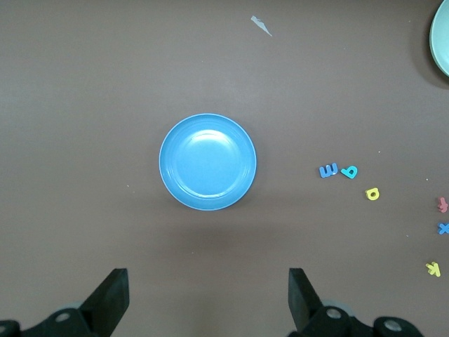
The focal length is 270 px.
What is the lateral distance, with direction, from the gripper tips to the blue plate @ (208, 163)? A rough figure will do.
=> 3 cm left or so.
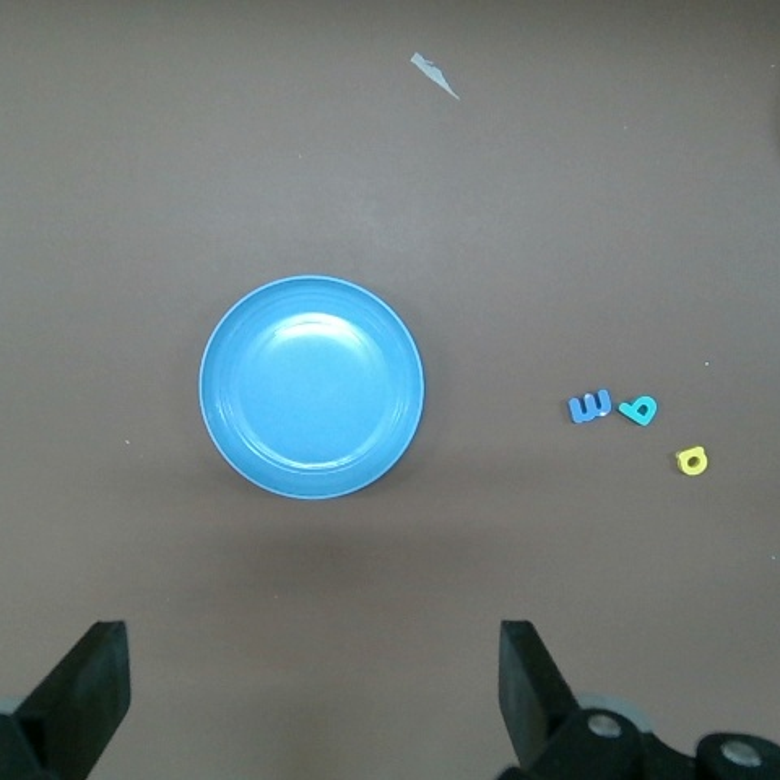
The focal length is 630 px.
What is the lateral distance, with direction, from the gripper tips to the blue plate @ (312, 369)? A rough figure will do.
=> 3 cm left or so.
